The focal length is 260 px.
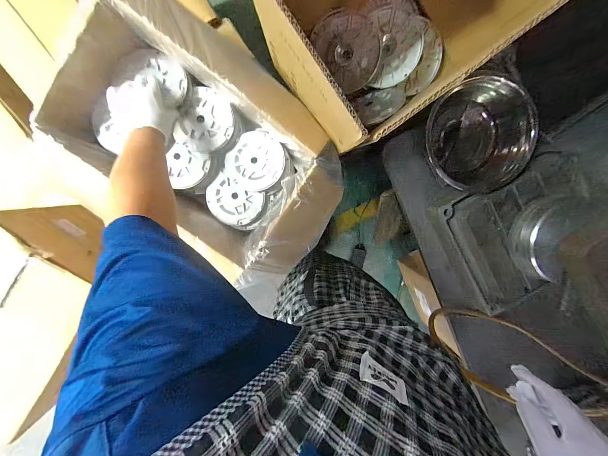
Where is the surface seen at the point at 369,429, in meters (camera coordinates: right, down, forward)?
(0.045, 0.137, 0.173)

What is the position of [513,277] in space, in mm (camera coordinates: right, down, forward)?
(466, 111, 569)

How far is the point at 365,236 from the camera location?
4.352 feet

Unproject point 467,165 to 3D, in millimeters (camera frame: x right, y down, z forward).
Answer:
(365, -140, 573)

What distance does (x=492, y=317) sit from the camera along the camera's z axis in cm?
61.7

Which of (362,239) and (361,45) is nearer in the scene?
(361,45)

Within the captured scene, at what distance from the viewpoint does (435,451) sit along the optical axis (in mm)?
180

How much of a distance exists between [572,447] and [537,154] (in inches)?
20.24

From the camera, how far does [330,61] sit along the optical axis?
532 mm

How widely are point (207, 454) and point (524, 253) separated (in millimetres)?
642

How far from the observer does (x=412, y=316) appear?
136.7 centimetres

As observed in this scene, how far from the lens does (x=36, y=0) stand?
0.628 meters

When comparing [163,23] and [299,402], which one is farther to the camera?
[163,23]

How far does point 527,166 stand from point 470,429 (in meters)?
0.537

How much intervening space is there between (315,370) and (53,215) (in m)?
0.654

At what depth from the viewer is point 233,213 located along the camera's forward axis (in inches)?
23.96

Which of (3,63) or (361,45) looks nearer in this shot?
(361,45)

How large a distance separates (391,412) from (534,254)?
51.2 cm

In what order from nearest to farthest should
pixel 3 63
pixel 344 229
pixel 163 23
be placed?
1. pixel 163 23
2. pixel 3 63
3. pixel 344 229

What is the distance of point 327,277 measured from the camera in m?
0.584

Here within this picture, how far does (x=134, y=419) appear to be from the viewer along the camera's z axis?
13.9cm

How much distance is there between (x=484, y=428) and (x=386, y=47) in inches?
24.33

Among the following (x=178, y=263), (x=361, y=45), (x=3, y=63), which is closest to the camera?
(x=178, y=263)
